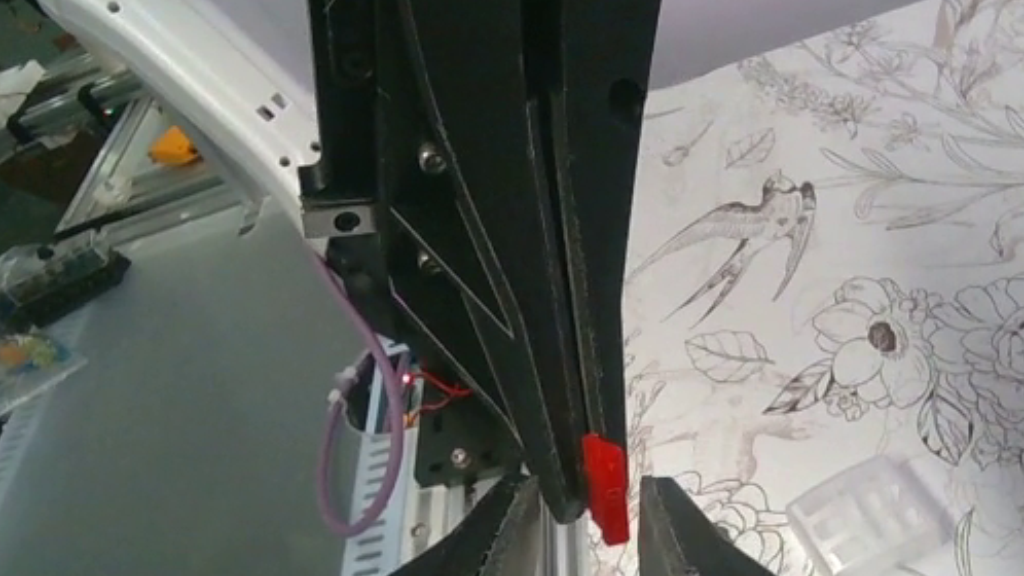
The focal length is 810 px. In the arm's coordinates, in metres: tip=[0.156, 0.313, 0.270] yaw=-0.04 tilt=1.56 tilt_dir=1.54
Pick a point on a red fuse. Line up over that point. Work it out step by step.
Red fuse: at (605, 486)
Going straight down, the gripper lands at: (585, 517)
Offset right in the picture ~ 0.005 m
Offset up in the picture ~ 0.004 m
Picture right, in the arm's axes = (cos(yaw), sin(yaw)) = (cos(-0.04), sin(-0.04)) = (0.999, -0.040)
Picture up, in the arm's axes = (-sin(yaw), cos(yaw)) = (0.040, 0.999)
Move = offset right * picture right + offset up * picture up = 0.005 * (0.999, -0.040) + 0.004 * (0.040, 0.999) = (0.005, 0.004) m
Goal = tip + move = (0.156, 0.313) + (0.005, 0.004) = (0.161, 0.317) m
Length of the move = sqrt(0.005**2 + 0.004**2) = 0.006 m
Already lined up (within 0.02 m)? 0.006 < 0.02, so yes
